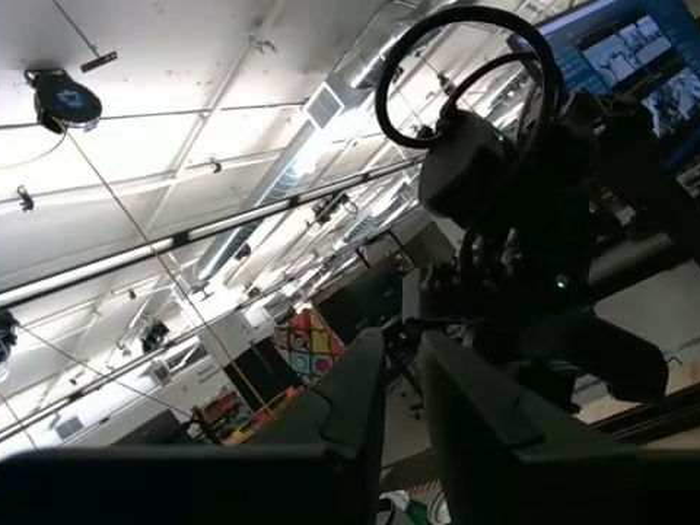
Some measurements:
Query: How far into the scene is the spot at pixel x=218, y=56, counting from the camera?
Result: That's 307.0 cm.
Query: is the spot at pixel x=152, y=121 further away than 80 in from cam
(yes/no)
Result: Yes
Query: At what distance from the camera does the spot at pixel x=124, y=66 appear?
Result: 264.0 cm, roughly.
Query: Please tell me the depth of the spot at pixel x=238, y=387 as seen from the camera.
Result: About 485.4 cm from the camera.
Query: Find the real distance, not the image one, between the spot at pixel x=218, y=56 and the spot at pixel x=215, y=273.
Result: Estimated: 254.8 cm.
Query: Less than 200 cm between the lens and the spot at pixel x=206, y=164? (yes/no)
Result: No
